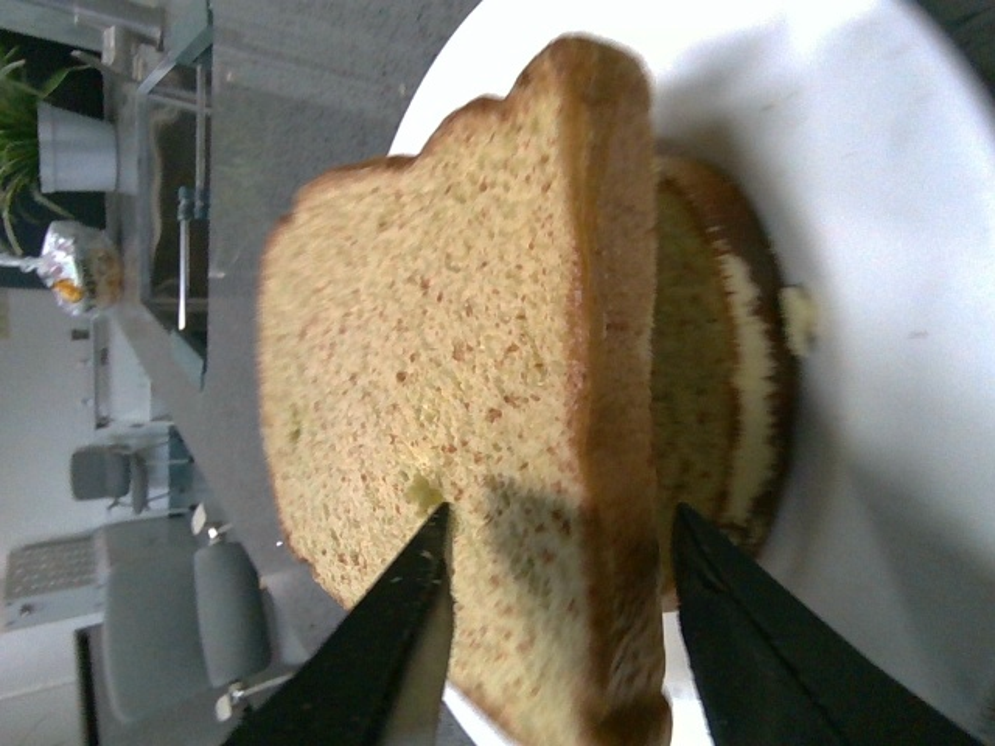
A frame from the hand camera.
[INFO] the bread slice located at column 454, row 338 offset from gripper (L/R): Left: 1.6 cm.
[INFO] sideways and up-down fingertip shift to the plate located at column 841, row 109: Right: 5.0 cm and up: 5.8 cm.
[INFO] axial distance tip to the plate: 3.7 cm.
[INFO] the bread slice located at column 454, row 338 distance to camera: 11.4 cm.
